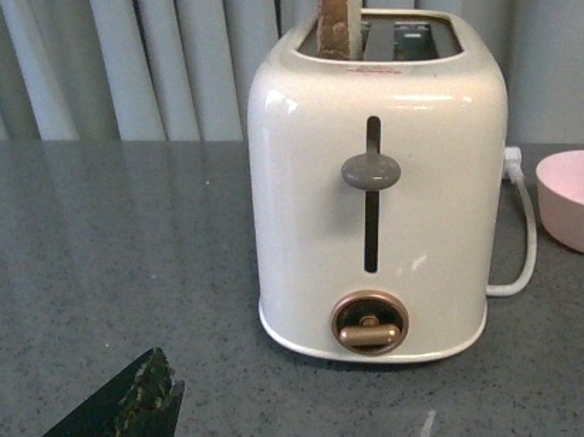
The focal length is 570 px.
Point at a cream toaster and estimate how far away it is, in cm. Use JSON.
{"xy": [378, 149], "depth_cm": 24.4}
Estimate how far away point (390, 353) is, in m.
0.295
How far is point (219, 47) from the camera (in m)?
0.576
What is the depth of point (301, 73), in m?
0.251
